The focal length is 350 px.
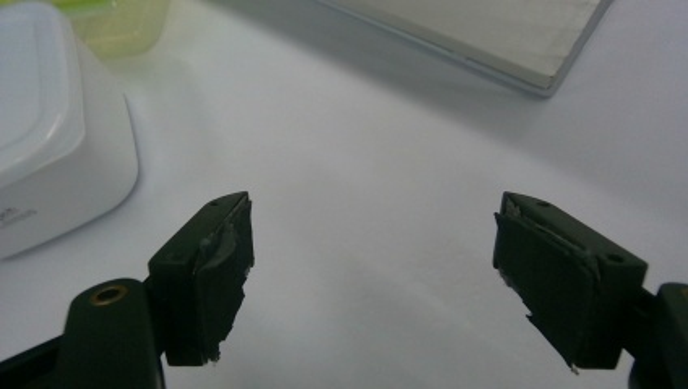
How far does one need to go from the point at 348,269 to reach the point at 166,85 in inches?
7.31

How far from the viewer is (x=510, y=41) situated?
20.9cm

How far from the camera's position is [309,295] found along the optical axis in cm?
17.5

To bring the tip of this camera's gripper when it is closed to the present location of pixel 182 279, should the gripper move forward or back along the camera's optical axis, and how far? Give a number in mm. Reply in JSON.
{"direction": "back", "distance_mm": 47}

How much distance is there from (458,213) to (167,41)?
248 mm

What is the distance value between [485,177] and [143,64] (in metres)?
0.25

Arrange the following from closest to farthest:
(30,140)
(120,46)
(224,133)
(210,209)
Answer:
(210,209) < (30,140) < (224,133) < (120,46)

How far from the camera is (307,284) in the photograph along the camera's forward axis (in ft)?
0.58

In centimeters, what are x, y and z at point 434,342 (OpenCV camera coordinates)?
(4.1, 6.7, 15.9)

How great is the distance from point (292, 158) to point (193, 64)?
0.381 ft

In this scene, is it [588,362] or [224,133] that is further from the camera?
[224,133]

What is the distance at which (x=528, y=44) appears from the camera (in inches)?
8.16

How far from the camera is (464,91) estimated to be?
8.50 inches

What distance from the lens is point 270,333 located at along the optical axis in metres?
0.17

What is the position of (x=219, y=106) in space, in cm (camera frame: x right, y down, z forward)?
(-8.2, -5.9, 23.4)

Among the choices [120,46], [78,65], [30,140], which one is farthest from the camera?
[120,46]

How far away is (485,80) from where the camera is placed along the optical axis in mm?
217

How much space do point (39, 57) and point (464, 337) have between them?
247mm

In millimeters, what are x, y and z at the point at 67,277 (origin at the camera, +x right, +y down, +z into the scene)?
(-152, 46, 193)

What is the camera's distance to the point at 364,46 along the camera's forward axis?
24.3 cm

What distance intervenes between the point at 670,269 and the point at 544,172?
0.07 m

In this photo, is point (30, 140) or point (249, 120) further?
point (249, 120)

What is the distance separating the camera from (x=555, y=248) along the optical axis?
7.4cm

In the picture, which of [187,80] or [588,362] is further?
[187,80]

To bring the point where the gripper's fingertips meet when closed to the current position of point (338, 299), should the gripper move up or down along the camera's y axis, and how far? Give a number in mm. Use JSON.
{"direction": "down", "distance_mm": 45}

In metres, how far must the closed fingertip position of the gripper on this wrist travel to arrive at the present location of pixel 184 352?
0.06

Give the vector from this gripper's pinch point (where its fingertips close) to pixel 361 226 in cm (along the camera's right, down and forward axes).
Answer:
(0.1, 1.0, 7.5)
